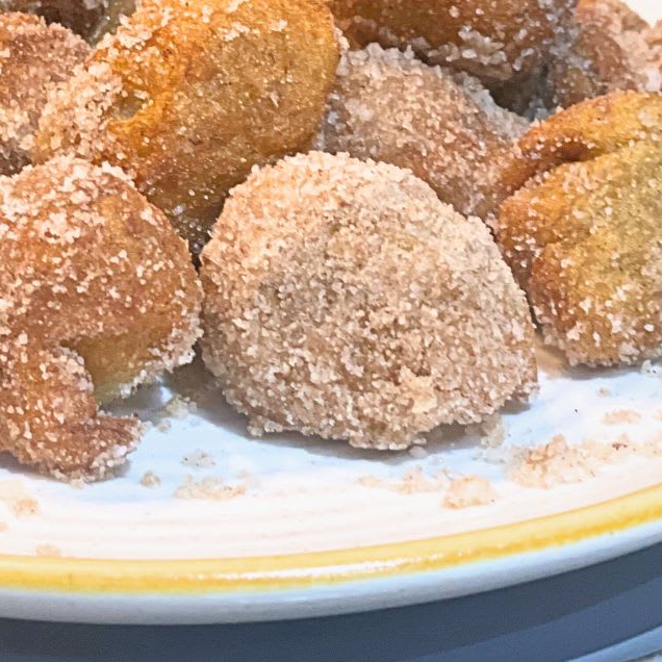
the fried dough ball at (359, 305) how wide approximately 50 millimetres
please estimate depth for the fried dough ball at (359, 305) approximately 312 millimetres
